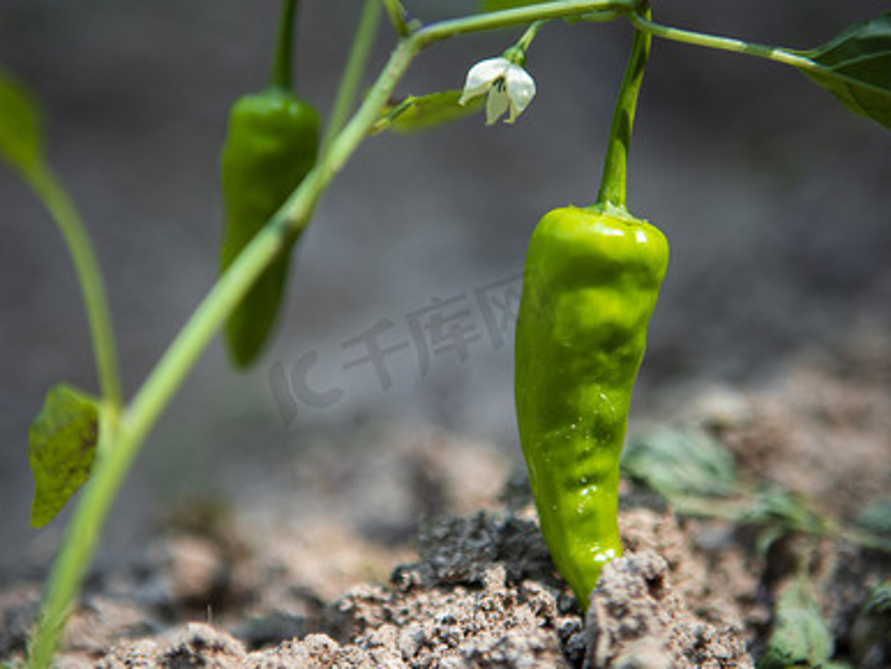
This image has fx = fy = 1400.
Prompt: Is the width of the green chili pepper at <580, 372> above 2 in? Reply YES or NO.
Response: NO.

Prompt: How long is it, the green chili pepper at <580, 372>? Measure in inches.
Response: 3.6 in.

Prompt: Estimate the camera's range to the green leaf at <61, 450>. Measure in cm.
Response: 28.8 cm.

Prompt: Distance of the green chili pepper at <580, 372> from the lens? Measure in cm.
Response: 32.2 cm.

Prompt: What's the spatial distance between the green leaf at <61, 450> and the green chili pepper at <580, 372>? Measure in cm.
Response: 11.7 cm.

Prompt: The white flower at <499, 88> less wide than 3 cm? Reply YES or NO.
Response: YES.

